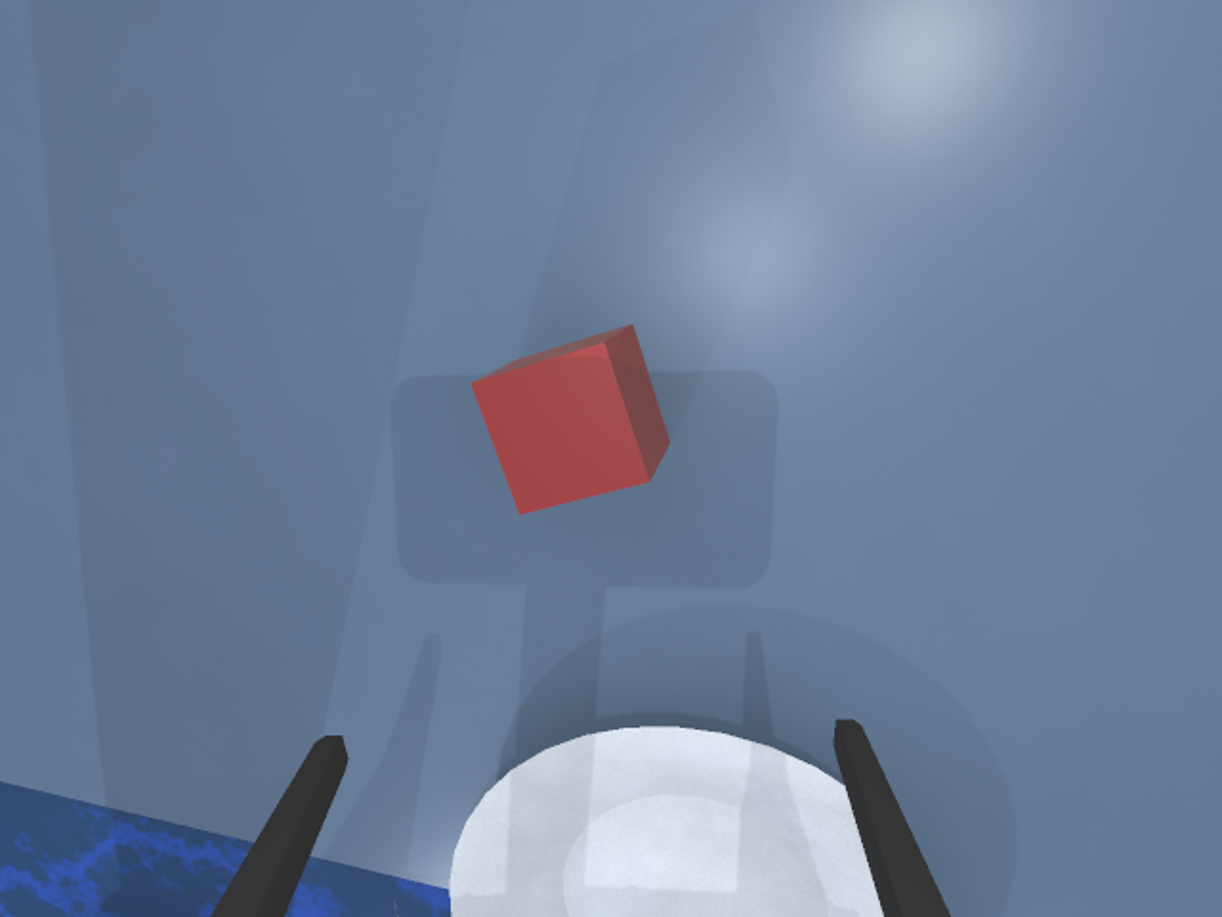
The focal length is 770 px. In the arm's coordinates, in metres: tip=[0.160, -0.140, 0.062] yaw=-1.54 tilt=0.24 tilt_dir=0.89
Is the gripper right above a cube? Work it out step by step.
Cube: at (573, 421)
Where the gripper would land: (673, 518)
Offset right in the picture ≈ -0.017 m
Offset up in the picture ≈ 0.035 m
Picture right, in the arm's axes = (cos(yaw), sin(yaw)) = (cos(-1.54), sin(-1.54)) = (0.031, -1.000)
Picture up, in the arm's axes = (-sin(yaw), cos(yaw)) = (1.000, 0.031)
Move = offset right × picture right + offset up × picture up = -0.017 × (0.031, -1.000) + 0.035 × (1.000, 0.031) = (0.034, 0.018) m
Target = tip + move = (0.160, -0.140) + (0.034, 0.018) = (0.194, -0.122) m
Distance to move = √(0.034² + 0.018²) = 0.038 m
Lined up (within 0.02 m)? 0.038 ≥ 0.02, so no
